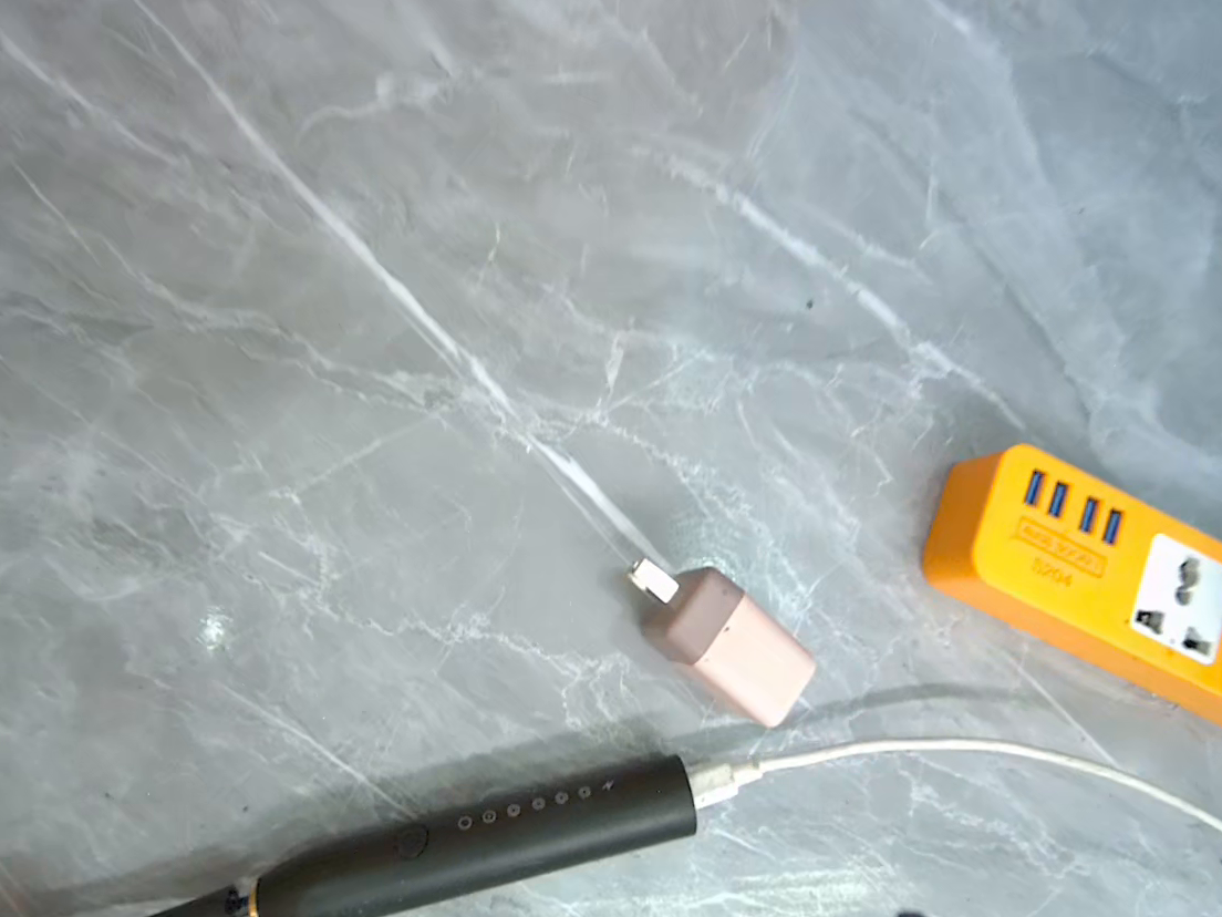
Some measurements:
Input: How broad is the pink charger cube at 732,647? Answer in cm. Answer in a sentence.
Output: A gripper closing on the pink charger cube at 732,647 needs an opening of about 2.8 centimetres.
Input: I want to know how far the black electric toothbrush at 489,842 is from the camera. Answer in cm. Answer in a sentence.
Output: As far as I can tell, the black electric toothbrush at 489,842 is 22.8 centimetres from the camera.
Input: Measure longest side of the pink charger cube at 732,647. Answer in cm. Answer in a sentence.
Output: Based on the photo, the length of the pink charger cube at 732,647 is estimated at 6.9 centimetres.
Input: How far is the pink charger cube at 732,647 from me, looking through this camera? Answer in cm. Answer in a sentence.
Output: The photo places the pink charger cube at 732,647 at a depth of 22.5 centimetres.
